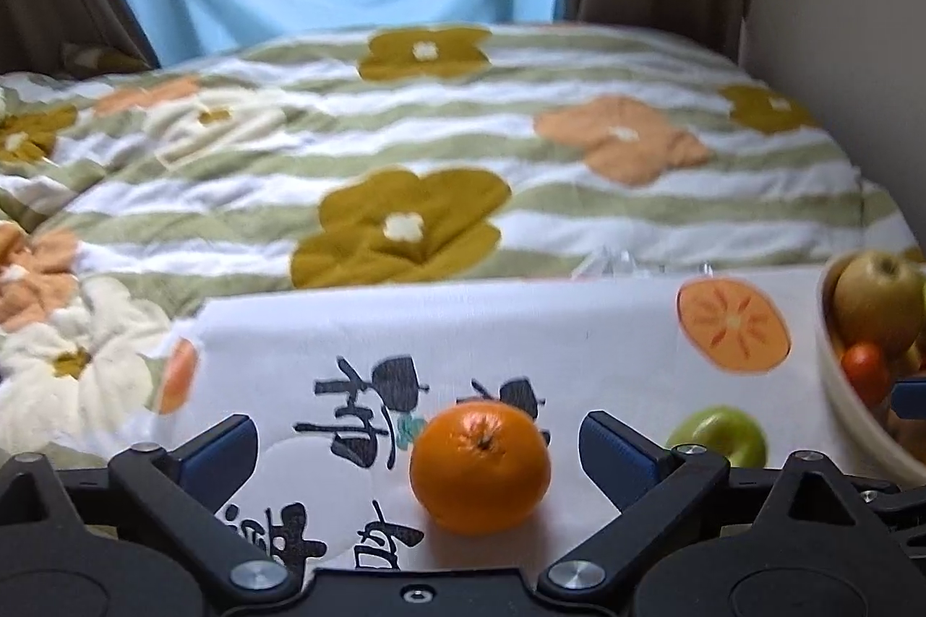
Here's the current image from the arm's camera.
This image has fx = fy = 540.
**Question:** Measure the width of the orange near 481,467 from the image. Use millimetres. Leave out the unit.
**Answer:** 60

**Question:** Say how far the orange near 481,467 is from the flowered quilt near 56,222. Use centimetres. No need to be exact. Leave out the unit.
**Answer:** 86

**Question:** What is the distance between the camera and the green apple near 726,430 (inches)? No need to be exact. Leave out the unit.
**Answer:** 8

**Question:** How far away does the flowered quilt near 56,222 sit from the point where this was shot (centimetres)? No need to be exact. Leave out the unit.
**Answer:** 75

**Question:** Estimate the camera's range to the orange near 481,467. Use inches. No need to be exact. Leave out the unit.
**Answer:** 8

